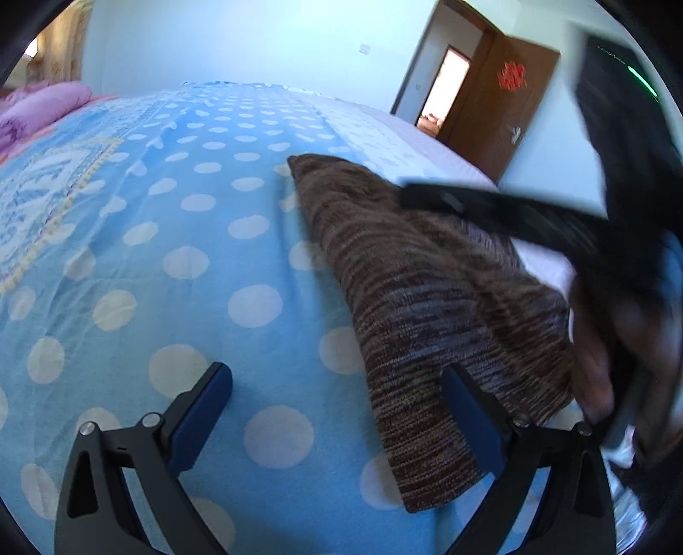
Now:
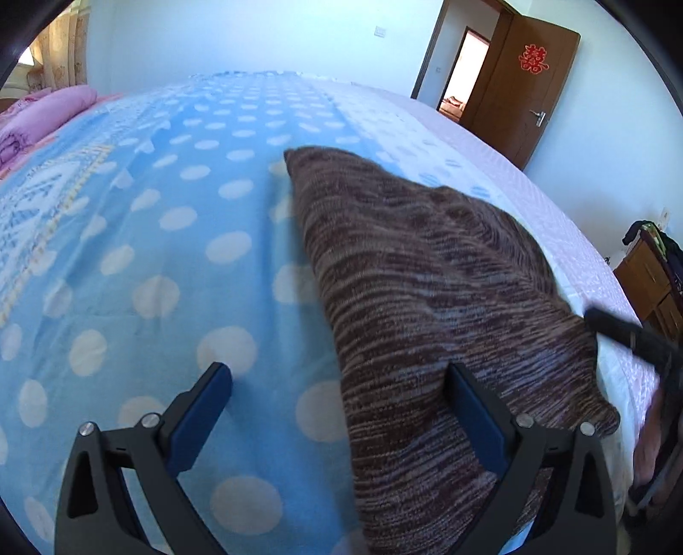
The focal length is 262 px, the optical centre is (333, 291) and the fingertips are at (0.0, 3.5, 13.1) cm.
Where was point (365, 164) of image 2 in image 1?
[355, 168]
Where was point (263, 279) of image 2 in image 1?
[281, 250]
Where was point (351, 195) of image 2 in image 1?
[344, 191]
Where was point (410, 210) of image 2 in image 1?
[395, 205]
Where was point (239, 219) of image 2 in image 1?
[254, 206]
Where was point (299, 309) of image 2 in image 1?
[315, 274]
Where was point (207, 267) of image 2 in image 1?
[230, 241]
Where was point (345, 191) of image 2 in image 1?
[339, 188]
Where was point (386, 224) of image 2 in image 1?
[380, 210]
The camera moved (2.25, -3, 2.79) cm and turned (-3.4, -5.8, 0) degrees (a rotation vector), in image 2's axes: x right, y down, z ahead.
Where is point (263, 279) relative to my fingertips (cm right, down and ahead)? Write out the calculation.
In image 1: (281, 250)
Lens distortion: small
With the camera's turn undone = (281, 250) rotated by (3.4, 5.8, 0) degrees = (308, 235)
Parallax in x = 308 - 263 = 45 px
Pixels from centre = 308 - 333 = -25 px
Depth = (focal length * move right - pixels from centre * move ahead) / parallax = (262 * 2.25 - (-25) * 2.79) / 45 = (589.5 - (-69.75)) / 45 = 659.25 / 45 = 14.7 cm
Right of the camera ≈ -4.1 cm
Down from the camera ≈ -0.7 cm
Offset = (right, down, depth) - fingertips = (-4.1, -0.7, 14.7) - (0.0, 3.5, 13.1) = (-4.1, -4.2, 1.6) cm
Would closing now pinch that exact spot? no
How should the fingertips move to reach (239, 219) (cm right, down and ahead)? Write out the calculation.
In image 1: (254, 206)
Lens distortion: small
With the camera's turn undone = (254, 206) rotated by (3.4, 5.8, 0) degrees = (281, 191)
Parallax in x = 281 - 239 = 42 px
Pixels from centre = 281 - 333 = -52 px
Depth = (focal length * move right - pixels from centre * move ahead) / parallax = (262 * 2.25 - (-52) * 2.79) / 42 = (589.5 - (-145.08)) / 42 = 734.58 / 42 = 17.5 cm
Right of the camera ≈ -6.8 cm
Down from the camera ≈ -5.2 cm
Offset = (right, down, depth) - fingertips = (-6.8, -5.2, 17.5) - (0.0, 3.5, 13.1) = (-6.8, -8.7, 4.4) cm
Would closing now pinch that exact spot? no
